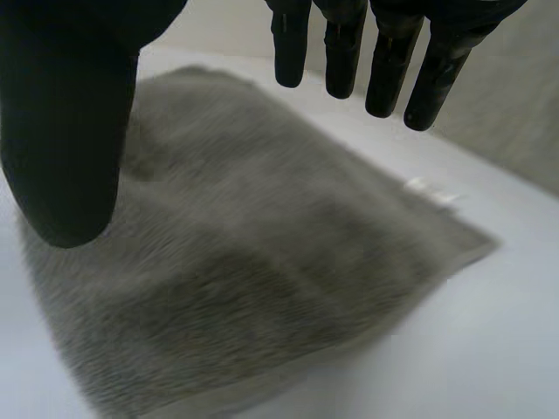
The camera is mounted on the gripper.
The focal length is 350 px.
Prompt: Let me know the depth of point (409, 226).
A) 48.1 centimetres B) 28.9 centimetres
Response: B

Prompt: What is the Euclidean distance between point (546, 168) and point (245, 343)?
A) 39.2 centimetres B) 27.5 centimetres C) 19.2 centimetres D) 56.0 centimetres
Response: D

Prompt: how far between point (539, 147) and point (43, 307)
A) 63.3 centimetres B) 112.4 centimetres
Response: A

